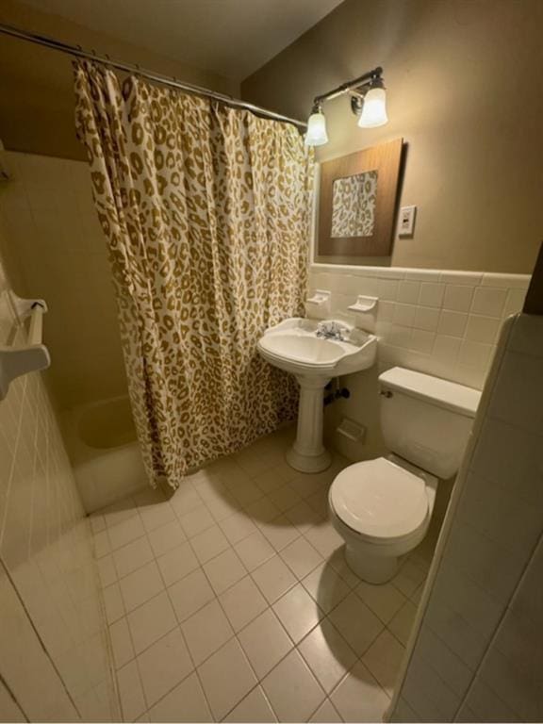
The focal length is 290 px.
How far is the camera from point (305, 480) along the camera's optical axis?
173 centimetres

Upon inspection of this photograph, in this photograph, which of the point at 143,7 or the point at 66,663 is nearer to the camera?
the point at 66,663

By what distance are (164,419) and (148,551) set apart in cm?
61

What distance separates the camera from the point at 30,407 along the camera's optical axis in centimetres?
75

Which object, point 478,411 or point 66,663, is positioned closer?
point 478,411

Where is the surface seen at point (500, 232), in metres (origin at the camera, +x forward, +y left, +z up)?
(1.02, -0.81, 0.46)

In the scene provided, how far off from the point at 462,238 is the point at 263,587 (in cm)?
162

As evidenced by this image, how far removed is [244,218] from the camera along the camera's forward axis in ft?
4.91

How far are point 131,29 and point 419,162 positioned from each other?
64.3 inches

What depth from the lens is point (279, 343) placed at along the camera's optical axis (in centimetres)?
171

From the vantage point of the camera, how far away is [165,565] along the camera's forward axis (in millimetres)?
1283

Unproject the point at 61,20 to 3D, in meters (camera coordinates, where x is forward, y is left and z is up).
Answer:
(1.42, 1.03, 1.68)

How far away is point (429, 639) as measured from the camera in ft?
2.06

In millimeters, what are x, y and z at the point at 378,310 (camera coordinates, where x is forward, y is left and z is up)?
(1454, -541, 260)

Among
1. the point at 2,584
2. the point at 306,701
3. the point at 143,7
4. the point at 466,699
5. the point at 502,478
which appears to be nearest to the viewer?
the point at 2,584

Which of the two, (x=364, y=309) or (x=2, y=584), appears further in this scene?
(x=364, y=309)

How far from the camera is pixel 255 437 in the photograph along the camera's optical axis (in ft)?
6.48

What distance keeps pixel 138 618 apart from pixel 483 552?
49.2 inches

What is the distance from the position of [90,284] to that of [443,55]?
6.87 ft

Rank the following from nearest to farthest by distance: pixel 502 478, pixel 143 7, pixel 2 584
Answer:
pixel 2 584, pixel 502 478, pixel 143 7

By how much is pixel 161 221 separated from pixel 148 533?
57.6 inches

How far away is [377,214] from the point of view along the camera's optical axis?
1.36 m

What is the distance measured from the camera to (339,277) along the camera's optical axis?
1.61 m
